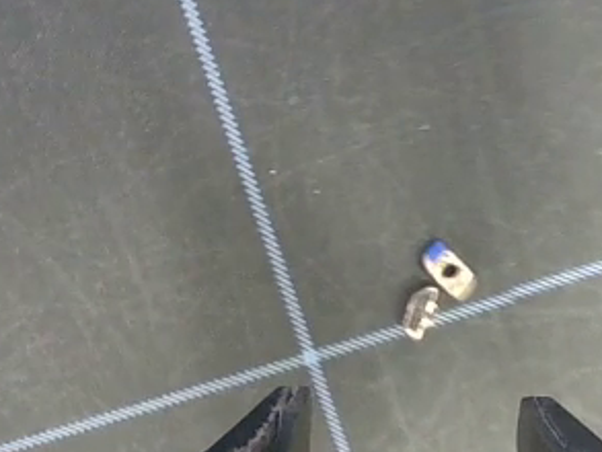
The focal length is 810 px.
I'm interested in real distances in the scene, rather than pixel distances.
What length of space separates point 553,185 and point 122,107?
10.6cm

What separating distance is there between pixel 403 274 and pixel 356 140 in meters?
0.035

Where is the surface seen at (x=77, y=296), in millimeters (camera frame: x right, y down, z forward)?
(-56, 18, 214)

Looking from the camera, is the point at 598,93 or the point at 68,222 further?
the point at 68,222

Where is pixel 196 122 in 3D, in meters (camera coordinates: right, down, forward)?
(-0.024, -0.025, 0.205)

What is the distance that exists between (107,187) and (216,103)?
0.034 meters

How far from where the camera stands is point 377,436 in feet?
0.690

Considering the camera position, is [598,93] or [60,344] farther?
[60,344]

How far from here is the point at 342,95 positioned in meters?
0.199

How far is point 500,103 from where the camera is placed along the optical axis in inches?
7.67

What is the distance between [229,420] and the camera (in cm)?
21.5

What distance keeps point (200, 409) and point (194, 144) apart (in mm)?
68

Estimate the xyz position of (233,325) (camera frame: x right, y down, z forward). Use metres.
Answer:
(-0.017, 0.026, 0.211)

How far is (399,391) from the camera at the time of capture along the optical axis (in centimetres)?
20.8

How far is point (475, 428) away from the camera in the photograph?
0.678 ft

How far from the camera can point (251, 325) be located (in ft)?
0.689

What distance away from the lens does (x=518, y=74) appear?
193mm

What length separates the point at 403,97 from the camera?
0.648 feet

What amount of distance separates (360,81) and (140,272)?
73 millimetres

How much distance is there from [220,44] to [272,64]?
0.013 m

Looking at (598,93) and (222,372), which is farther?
(222,372)
